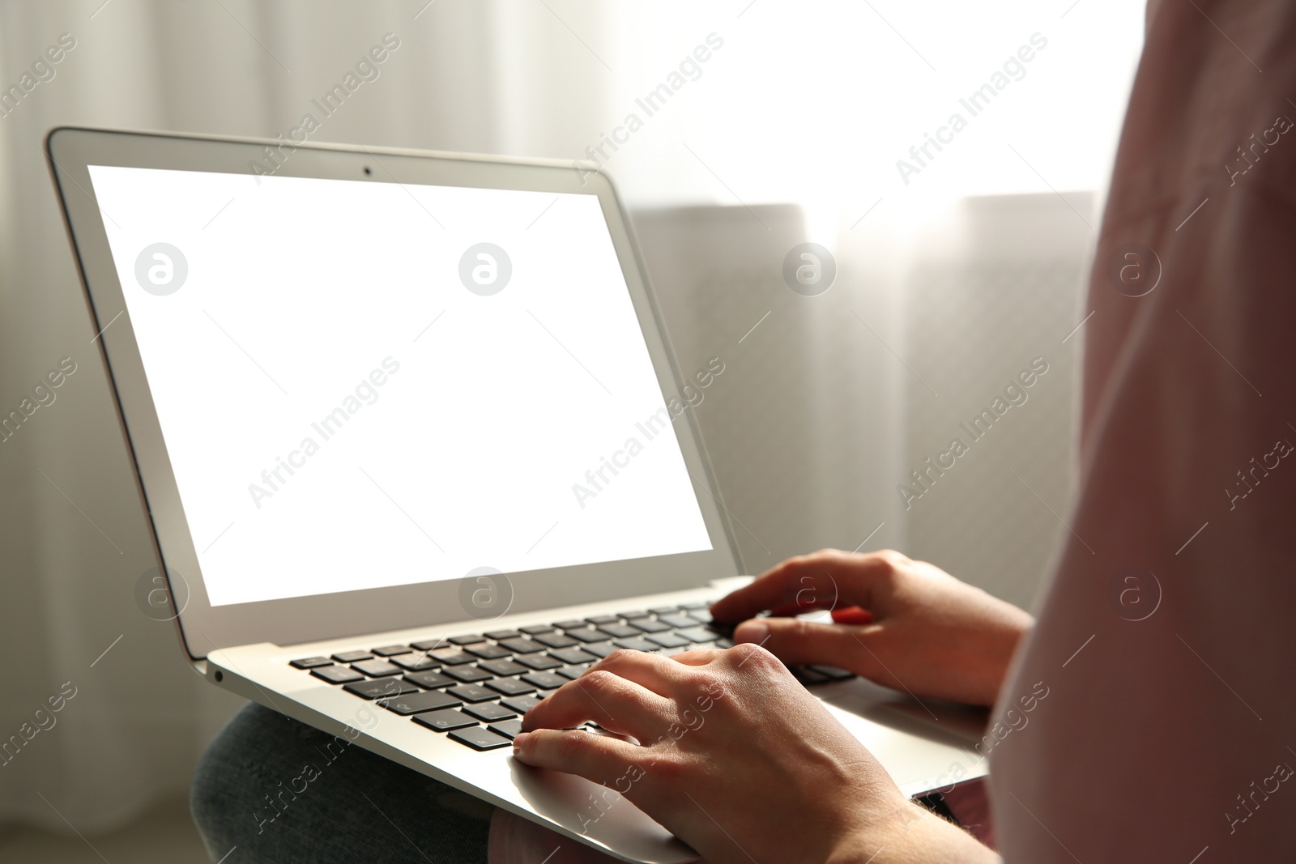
[INFO] the keyboard key at (421, 702) len: 2.8cm
[INFO] the laptop lid width estimate: 33.3cm
[INFO] depth of the laptop keyboard: 53.6cm
